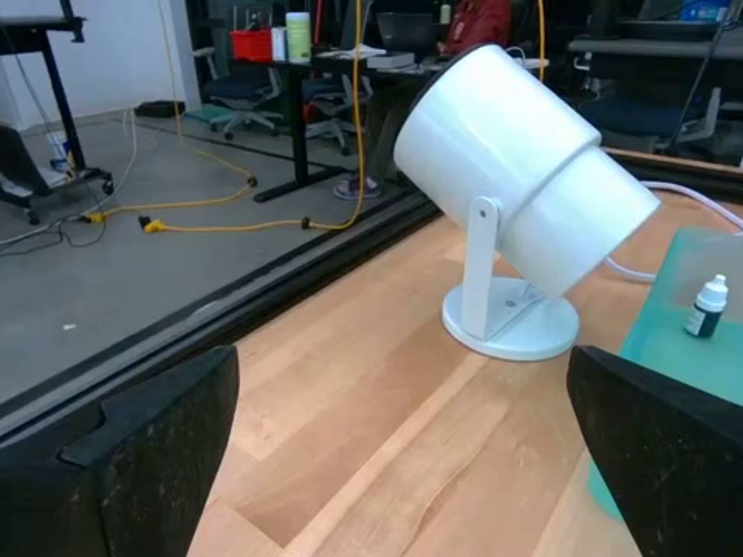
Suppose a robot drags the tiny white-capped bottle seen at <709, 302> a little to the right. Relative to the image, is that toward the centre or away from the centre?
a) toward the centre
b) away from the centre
b
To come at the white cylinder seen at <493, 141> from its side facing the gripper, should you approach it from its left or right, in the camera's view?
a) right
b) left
b
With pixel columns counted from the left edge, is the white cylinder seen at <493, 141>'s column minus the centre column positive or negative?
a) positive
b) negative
a
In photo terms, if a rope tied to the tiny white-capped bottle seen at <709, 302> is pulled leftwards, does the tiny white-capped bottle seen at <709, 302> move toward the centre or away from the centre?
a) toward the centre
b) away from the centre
a
